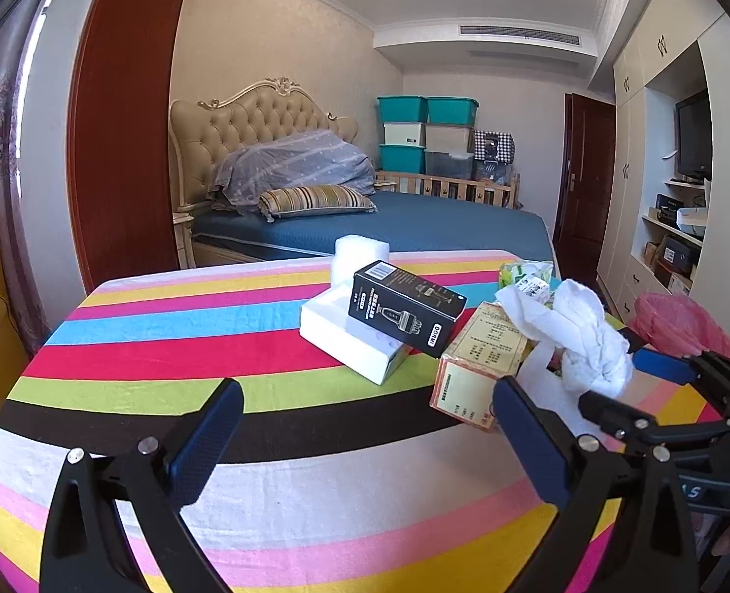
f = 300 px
Relative to the camera, pixel (x=561, y=126) sits at a depth of two hundred eighty-nine centimetres.
The distance from pixel (x=575, y=86) to pixel (x=560, y=118) is fifty-seven centimetres.
Pixel (x=559, y=452) appears at a camera distance of six centimetres.
Pixel (x=316, y=175) and pixel (x=561, y=126) sit about three hundred thirty-seven centimetres from each other.
The estimated depth of pixel (x=575, y=86) from the camera is two hundred fifty-two centimetres.
Between pixel (x=349, y=89) and pixel (x=182, y=178), the distance is two hundred nineteen centimetres.
